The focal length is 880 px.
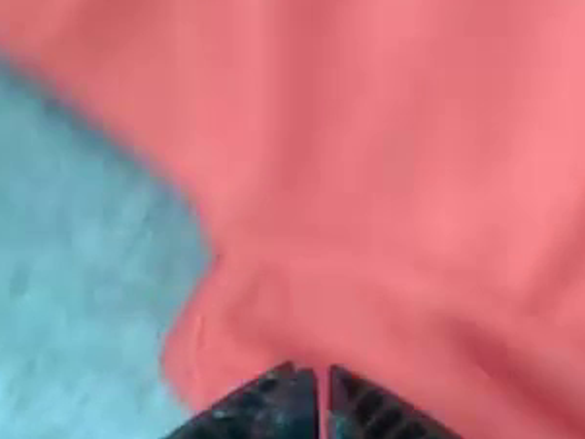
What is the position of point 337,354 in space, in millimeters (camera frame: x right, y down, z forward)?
(8, 24, 154)

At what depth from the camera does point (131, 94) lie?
15.2 cm

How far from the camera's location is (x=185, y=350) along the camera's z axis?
0.163 meters

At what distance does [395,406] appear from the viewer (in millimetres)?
121

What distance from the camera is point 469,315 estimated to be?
152 mm

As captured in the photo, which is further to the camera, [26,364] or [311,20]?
[26,364]

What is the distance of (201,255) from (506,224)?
0.055 metres

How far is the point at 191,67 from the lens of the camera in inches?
5.90

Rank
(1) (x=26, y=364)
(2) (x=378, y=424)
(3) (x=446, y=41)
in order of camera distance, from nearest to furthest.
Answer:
(2) (x=378, y=424) < (3) (x=446, y=41) < (1) (x=26, y=364)

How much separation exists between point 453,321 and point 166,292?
0.053 m

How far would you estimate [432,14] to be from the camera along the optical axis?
5.69 inches

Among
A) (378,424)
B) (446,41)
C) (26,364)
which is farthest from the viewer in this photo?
(26,364)

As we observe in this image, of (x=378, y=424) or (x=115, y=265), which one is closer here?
(x=378, y=424)

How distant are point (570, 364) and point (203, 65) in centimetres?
8.1

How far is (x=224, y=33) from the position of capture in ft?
0.486

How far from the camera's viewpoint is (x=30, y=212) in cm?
16.3

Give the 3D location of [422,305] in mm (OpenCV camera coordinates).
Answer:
(23, 15, 152)

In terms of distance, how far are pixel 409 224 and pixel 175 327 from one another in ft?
0.156

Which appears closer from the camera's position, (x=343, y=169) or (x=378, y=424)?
(x=378, y=424)

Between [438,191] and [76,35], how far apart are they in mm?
65

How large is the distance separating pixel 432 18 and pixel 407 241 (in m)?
0.037

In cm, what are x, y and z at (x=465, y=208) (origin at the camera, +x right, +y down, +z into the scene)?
(3.0, -0.2, 15.0)

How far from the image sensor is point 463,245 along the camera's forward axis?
0.151m
